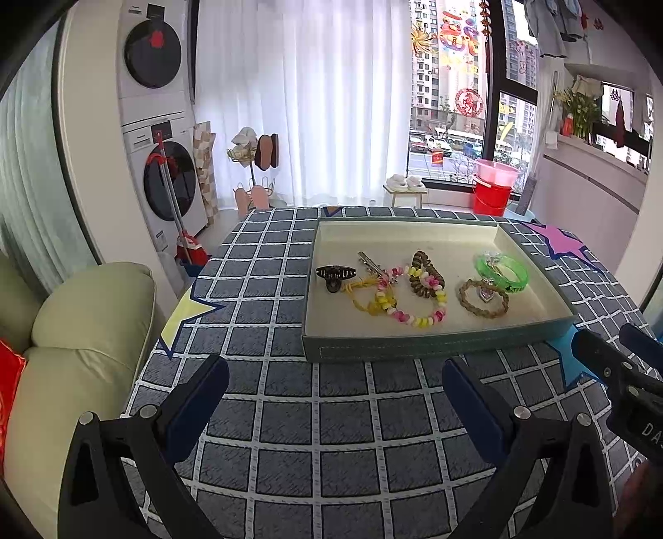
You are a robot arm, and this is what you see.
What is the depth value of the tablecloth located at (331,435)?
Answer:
15.7 centimeters
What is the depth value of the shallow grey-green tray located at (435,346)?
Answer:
19.2 centimeters
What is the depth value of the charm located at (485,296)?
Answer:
25.2 centimeters
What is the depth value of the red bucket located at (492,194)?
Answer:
155.7 centimeters
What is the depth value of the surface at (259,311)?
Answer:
25.6 centimeters
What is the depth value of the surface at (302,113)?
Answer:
147.9 centimeters
